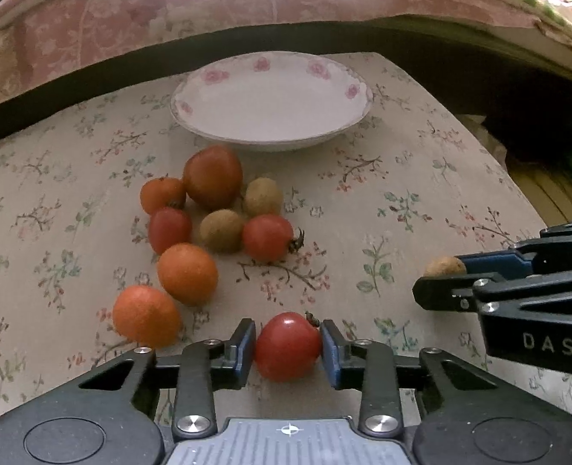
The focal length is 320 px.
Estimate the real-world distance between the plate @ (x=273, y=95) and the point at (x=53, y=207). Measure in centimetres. 23.8
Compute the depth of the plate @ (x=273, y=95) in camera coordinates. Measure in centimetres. 30.9
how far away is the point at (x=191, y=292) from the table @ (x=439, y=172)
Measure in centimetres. 22.1
